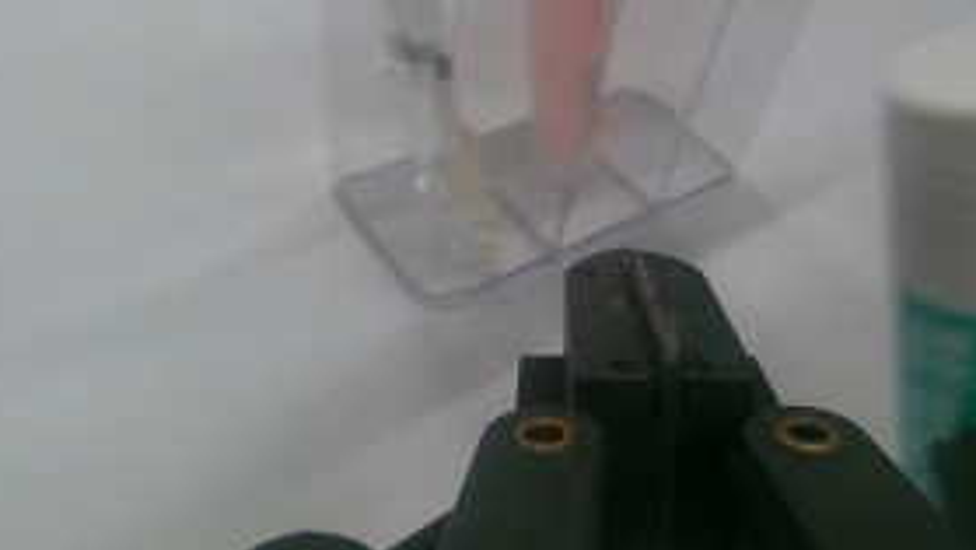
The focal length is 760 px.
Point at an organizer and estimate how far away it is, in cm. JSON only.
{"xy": [561, 22], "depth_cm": 15.8}
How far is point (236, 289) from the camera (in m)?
0.20
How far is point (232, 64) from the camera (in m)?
0.27
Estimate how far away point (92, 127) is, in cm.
23.3
